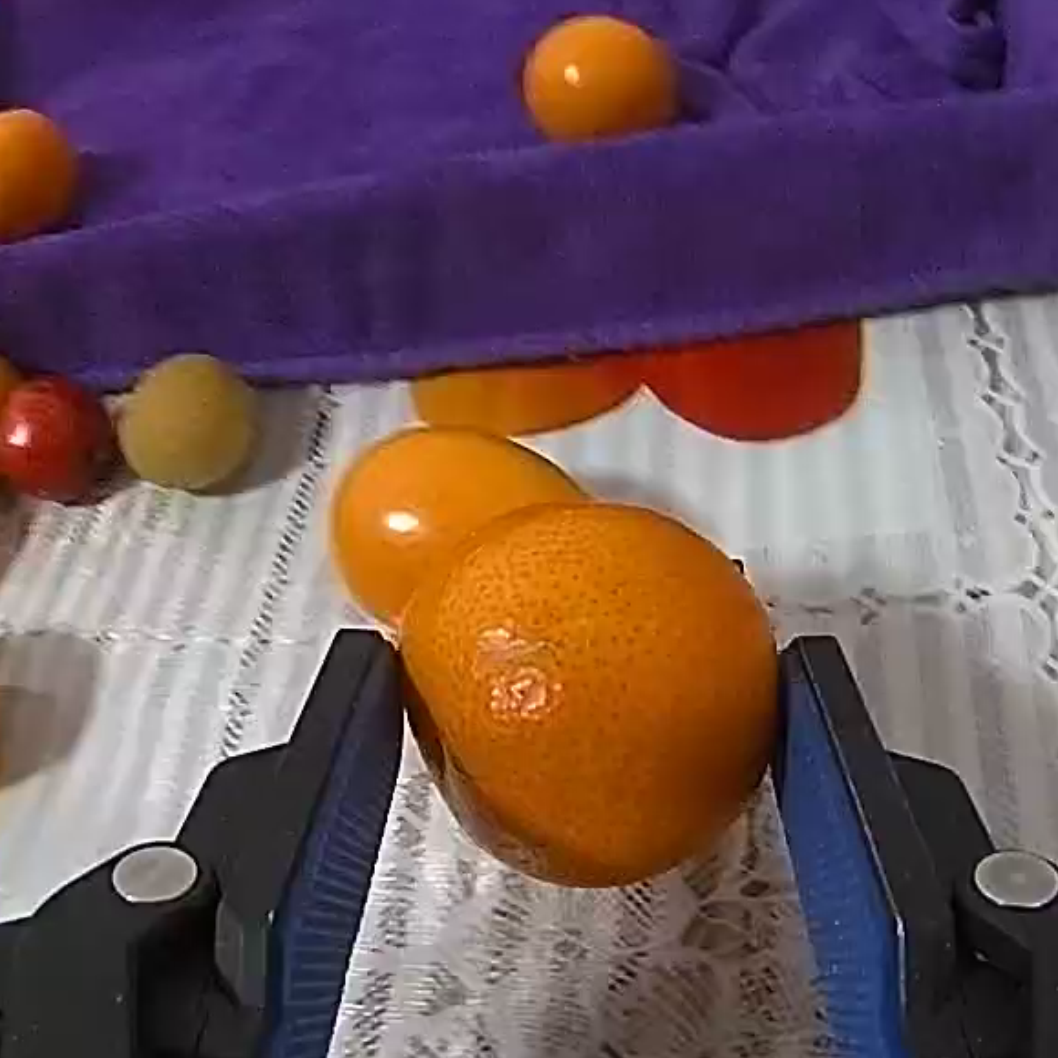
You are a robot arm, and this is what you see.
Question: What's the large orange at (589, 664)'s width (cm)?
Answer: Best guess: 3.6 centimetres.

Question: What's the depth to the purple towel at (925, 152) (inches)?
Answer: About 7.1 inches.

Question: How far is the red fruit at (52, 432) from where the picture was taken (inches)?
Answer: 7.8 inches from the camera.

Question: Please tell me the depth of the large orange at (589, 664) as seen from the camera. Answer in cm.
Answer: Looks like 10.4 centimetres.

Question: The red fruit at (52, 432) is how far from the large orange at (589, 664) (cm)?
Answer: Around 14.0 centimetres, point to point.

